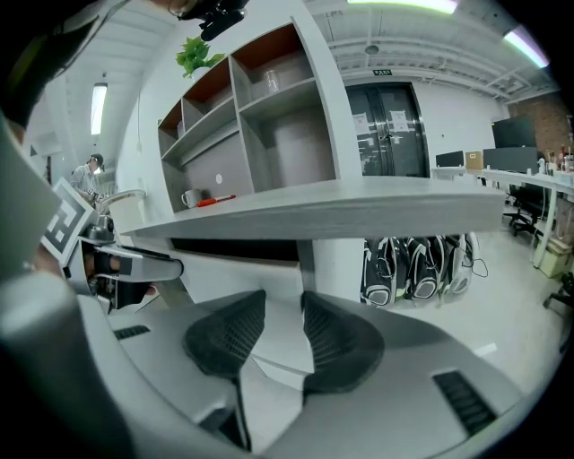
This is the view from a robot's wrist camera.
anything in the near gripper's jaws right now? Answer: No, there's nothing between the two dark jaws.
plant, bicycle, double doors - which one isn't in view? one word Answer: Bicycle
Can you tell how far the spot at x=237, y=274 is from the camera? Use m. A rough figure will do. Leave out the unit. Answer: 0.1
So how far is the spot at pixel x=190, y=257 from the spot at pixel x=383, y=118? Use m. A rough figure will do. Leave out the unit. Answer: 3.6
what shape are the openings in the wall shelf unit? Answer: The shelf openings are rectangular.
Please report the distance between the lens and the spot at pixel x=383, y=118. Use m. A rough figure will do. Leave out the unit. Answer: 2.0
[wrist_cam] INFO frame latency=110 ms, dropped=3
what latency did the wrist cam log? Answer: 110 ms
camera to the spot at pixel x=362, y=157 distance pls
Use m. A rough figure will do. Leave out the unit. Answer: 2.5
